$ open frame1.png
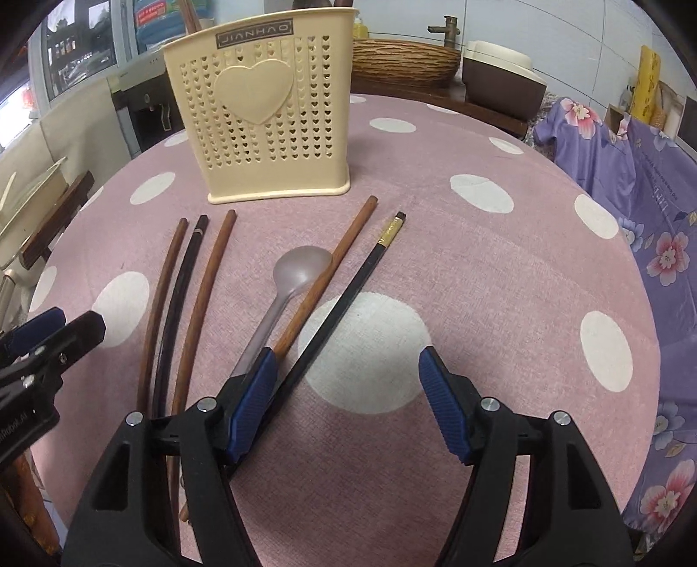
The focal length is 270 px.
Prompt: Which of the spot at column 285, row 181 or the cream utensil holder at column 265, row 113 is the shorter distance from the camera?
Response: The cream utensil holder at column 265, row 113.

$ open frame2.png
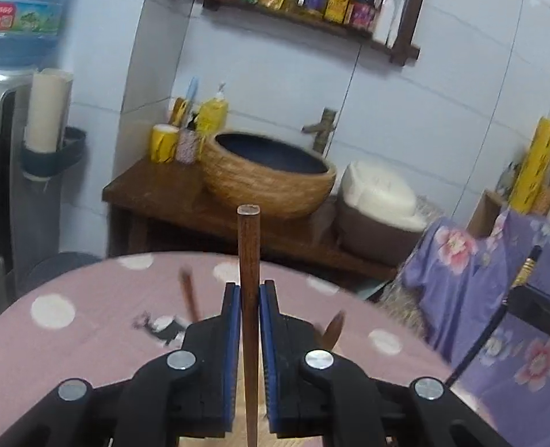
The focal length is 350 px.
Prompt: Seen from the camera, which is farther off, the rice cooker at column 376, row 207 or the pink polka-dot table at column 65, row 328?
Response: The rice cooker.

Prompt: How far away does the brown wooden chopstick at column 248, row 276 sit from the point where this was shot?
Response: About 11.7 cm.

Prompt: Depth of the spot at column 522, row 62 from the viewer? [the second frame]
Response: About 105.2 cm.

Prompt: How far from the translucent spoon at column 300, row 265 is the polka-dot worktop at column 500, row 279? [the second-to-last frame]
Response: About 13.8 cm.

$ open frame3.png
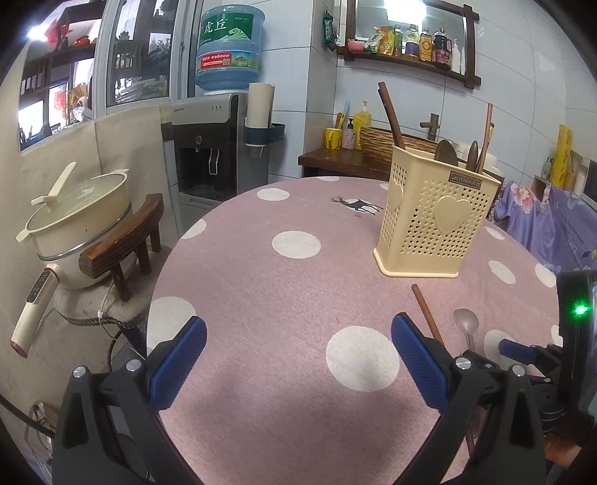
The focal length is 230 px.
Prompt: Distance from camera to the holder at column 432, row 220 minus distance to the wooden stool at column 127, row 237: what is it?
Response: About -7.0 cm.

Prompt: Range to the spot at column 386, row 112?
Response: About 22.1 cm.

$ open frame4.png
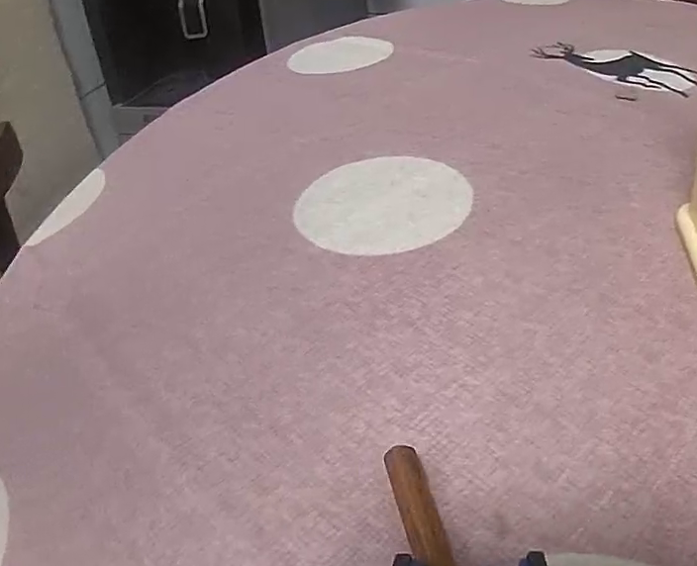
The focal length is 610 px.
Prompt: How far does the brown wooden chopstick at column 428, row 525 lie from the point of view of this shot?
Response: About 12.7 cm.

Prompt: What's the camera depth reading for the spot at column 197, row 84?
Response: About 82.7 cm.

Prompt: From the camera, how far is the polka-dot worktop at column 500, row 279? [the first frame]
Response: About 16.5 cm.

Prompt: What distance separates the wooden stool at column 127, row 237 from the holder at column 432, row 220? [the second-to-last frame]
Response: About 44.4 cm.

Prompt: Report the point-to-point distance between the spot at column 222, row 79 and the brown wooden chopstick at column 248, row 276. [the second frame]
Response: About 115.8 cm.

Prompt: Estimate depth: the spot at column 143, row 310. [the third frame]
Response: About 35.5 cm.

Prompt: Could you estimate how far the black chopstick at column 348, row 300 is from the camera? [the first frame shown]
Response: About 15.2 cm.

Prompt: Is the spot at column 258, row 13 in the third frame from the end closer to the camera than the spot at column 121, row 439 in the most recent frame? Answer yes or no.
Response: No.

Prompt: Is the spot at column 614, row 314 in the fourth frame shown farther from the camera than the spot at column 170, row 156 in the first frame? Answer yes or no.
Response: No.

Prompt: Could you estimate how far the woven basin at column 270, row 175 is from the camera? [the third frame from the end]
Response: About 83.1 cm.

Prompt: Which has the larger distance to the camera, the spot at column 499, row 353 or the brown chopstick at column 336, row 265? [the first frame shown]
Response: The brown chopstick at column 336, row 265.

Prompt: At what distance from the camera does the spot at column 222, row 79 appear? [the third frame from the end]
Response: About 114.0 cm.

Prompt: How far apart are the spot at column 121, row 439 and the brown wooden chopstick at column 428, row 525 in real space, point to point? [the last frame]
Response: About 9.6 cm.

